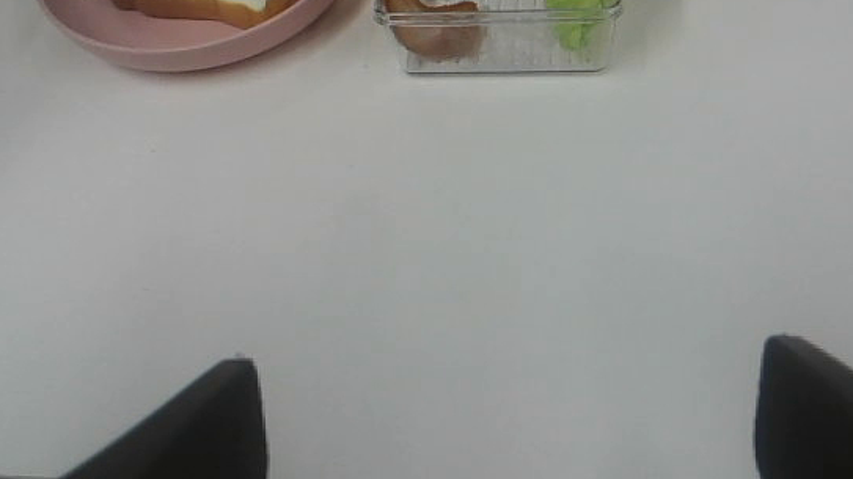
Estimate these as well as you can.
Operator: If you ran np.flipud on the photo, which side would the crust appear on, left or right?
Robot: left
Operator: If this photo were placed immediately to the right of another photo, would the crust be closer to the join than to this photo's outer edge?
Robot: yes
